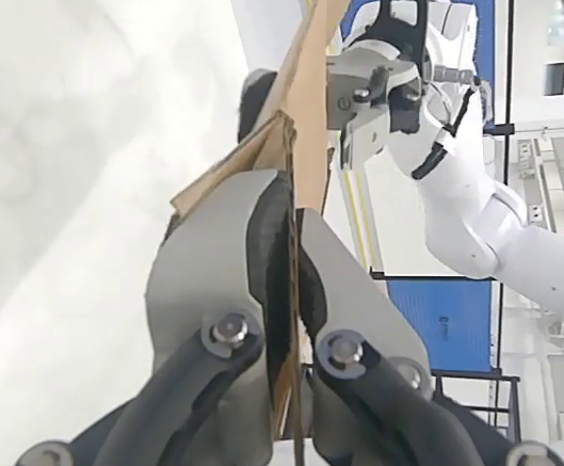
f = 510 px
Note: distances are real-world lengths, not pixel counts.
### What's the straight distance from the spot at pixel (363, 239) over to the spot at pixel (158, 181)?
3763 millimetres

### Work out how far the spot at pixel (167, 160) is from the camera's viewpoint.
516 millimetres

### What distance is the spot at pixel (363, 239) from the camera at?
4180 millimetres

